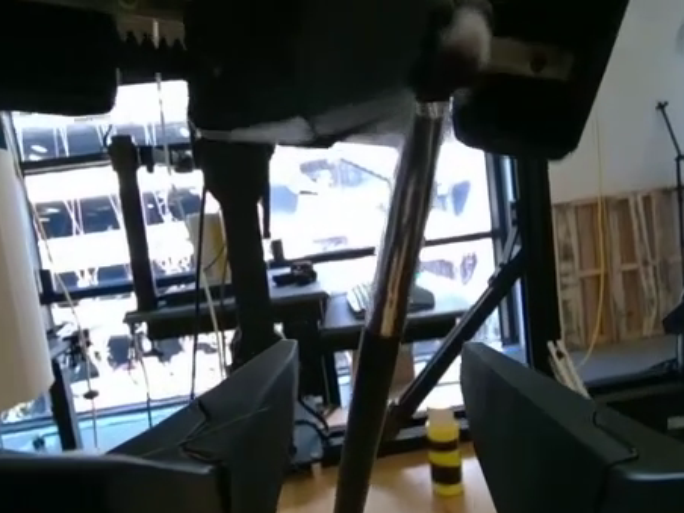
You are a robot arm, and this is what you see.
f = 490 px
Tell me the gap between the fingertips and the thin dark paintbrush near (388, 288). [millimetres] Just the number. 27
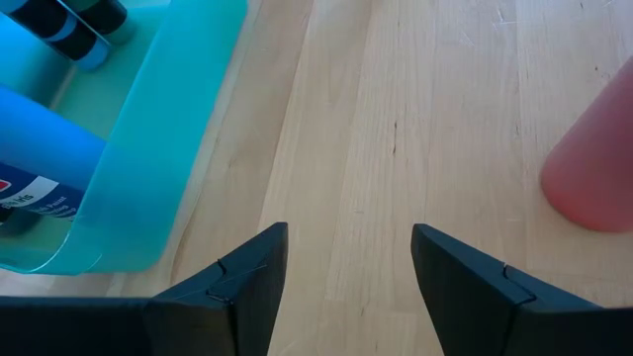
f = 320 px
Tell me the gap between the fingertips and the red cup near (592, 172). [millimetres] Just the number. 99
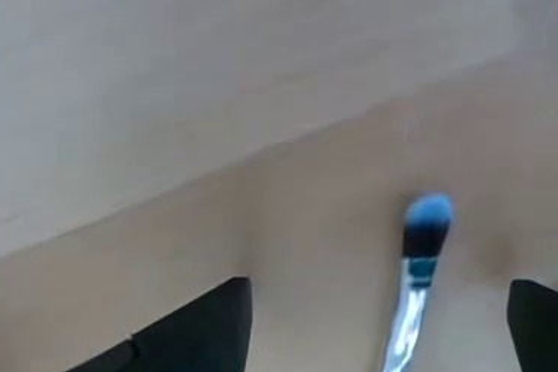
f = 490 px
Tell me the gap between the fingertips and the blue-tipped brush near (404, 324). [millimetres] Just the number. 13
